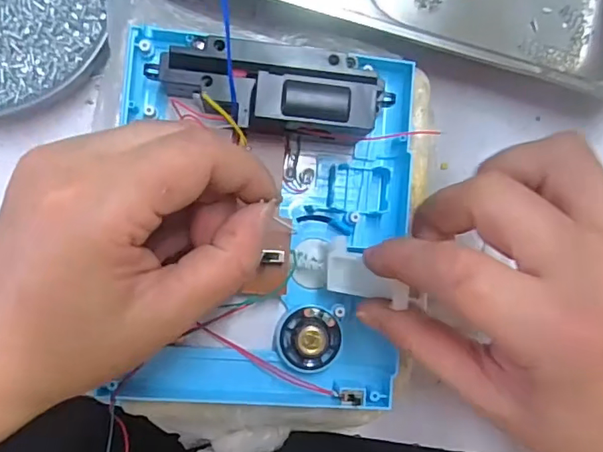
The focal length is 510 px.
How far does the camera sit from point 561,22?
29.1cm

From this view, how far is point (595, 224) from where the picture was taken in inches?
6.53

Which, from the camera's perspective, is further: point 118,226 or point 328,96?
point 328,96

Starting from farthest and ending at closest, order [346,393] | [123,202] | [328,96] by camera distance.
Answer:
[346,393] > [328,96] > [123,202]

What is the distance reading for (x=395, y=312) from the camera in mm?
201

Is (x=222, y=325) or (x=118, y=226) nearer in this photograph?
(x=118, y=226)

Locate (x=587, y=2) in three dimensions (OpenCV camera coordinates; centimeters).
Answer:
(16.4, -12.9, 29.2)

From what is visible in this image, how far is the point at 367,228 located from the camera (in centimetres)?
24.4

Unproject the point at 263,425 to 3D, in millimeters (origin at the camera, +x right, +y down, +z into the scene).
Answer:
(-17, 92, 235)

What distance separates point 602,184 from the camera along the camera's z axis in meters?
0.167

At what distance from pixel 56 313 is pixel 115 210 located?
38 mm

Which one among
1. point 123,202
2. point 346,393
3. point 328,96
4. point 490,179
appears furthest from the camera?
point 346,393

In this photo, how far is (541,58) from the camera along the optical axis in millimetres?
289

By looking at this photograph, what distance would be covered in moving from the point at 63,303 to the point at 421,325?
0.127m

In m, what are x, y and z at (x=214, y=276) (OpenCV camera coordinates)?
(-0.030, 0.018, 0.175)

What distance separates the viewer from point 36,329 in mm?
156

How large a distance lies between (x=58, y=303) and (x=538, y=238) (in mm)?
151

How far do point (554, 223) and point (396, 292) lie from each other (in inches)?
2.51

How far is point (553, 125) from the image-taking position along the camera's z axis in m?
0.293

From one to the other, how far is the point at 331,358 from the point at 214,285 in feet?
0.283

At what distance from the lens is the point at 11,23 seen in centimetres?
24.5

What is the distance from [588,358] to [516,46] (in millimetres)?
202

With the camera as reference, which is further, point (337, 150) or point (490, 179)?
point (337, 150)
